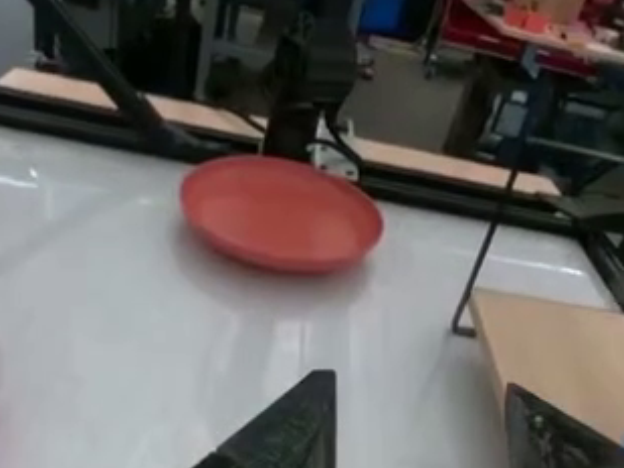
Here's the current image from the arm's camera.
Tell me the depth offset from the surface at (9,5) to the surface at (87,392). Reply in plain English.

-289.2 cm.

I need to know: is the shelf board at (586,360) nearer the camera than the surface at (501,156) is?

yes

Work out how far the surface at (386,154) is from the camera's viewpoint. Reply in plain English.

Maybe 83.6 cm.

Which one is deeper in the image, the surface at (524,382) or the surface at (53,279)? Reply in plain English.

The farther one is the surface at (53,279).

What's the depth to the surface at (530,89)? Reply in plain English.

It's roughly 277.8 cm from the lens.

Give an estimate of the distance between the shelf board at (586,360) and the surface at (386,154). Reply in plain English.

Straight line: 42.6 cm.

